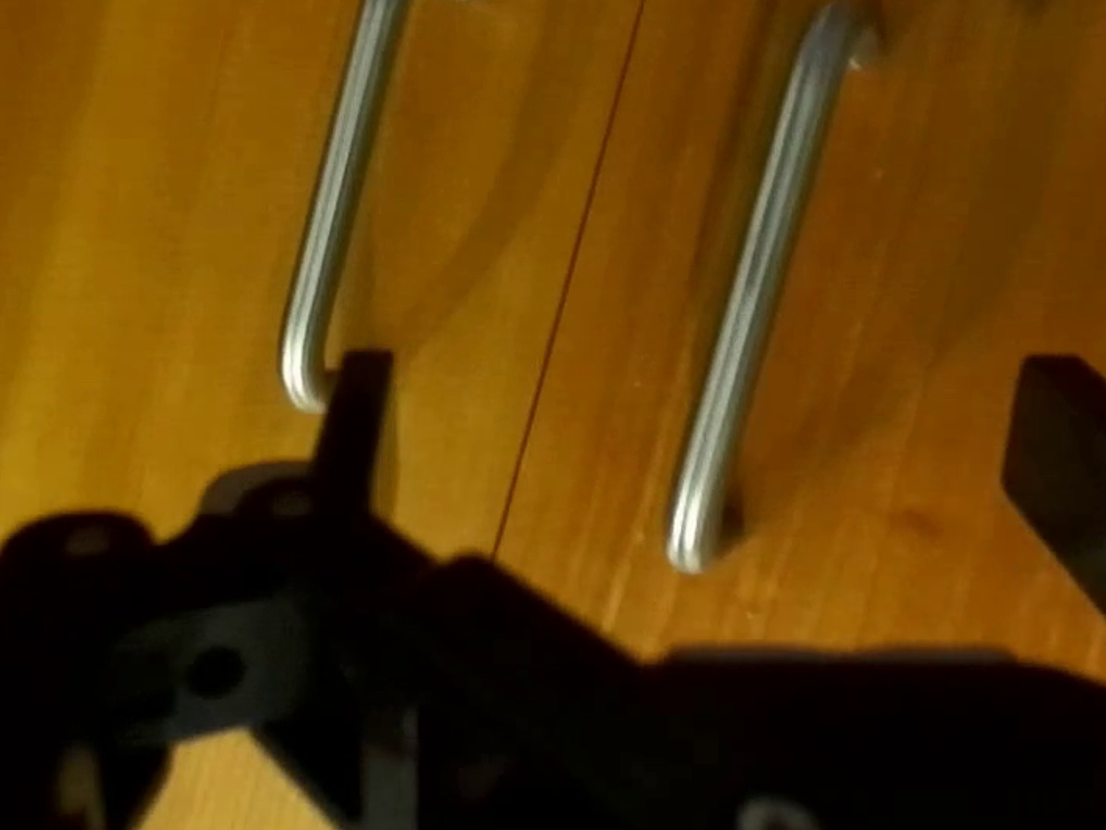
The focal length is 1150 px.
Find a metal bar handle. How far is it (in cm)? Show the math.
Location: (769, 277)
Edge pixels: (688, 573), (845, 3)
Size in pixels = √((845 − 688)² + (573 − 3)²) = 591 px
Physical size ≈ 10.0 cm
Depth = focal length × physical size / size in pixels = 1150 × 10.0 / 591 = 19.5 cm
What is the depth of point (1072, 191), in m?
0.200
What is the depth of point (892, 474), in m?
0.210
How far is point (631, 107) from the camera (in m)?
0.236
